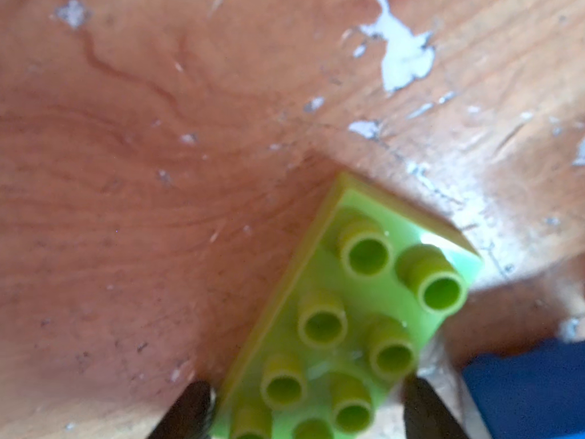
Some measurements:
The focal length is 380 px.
gripper lateral delta to the blue brick	right by 0.053 m
the blue brick distance from lens	0.073 m
